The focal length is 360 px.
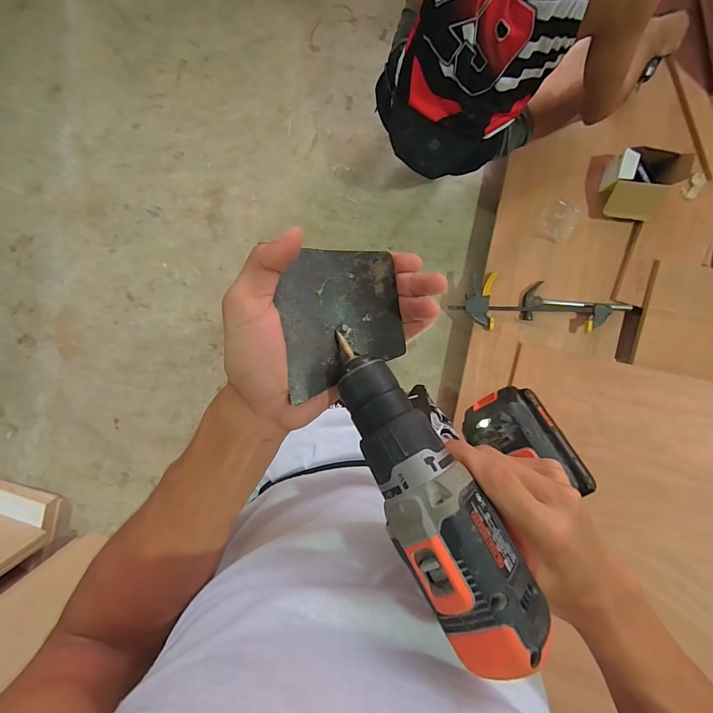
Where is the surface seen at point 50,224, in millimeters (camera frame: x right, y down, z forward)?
(-1245, -542, 1428)

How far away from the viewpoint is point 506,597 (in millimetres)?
190

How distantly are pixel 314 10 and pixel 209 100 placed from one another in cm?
51.4

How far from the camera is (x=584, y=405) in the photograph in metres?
1.102

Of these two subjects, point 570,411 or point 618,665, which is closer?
point 618,665

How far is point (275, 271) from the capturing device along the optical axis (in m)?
0.228

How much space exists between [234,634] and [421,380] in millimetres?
1143

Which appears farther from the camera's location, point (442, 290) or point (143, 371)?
point (143, 371)

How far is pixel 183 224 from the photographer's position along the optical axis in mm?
1446

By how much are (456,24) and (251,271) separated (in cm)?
87.4

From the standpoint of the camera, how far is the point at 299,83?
132.4cm

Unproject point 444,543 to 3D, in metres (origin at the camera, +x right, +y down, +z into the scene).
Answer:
(0.047, 0.099, 0.197)

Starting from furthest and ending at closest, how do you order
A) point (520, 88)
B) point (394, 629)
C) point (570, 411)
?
point (570, 411), point (520, 88), point (394, 629)

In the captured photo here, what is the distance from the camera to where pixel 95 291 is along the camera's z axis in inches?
55.69

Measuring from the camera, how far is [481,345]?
1.210 metres

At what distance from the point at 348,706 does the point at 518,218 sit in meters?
1.287

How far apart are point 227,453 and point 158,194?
59.54 inches

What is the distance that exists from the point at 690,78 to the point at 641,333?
79.2 centimetres

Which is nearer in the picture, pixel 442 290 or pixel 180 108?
pixel 442 290

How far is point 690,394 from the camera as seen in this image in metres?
1.032

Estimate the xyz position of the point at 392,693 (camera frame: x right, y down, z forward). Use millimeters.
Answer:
(19, 176, 195)

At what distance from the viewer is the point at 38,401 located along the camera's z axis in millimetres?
1460

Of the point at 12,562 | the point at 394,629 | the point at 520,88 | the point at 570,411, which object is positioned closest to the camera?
the point at 394,629
